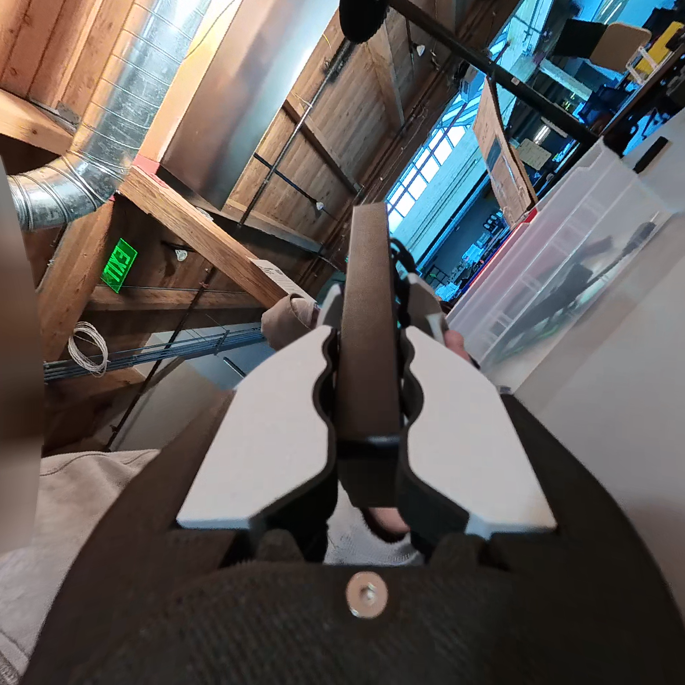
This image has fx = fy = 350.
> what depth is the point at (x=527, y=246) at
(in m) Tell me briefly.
Around 0.345 m.
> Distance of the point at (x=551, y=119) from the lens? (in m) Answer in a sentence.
The camera is 1.368 m from the point at (x=551, y=119).
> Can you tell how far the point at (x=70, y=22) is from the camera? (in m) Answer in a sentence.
Its depth is about 2.152 m.
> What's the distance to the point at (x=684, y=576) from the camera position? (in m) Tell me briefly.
Somewhere near 0.111 m.
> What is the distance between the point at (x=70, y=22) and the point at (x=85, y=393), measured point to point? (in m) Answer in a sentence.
They're about 3.192 m apart.
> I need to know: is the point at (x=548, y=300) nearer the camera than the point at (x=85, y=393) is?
Yes.
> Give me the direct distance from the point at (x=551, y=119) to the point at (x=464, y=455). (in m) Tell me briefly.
Roughly 1.781 m.
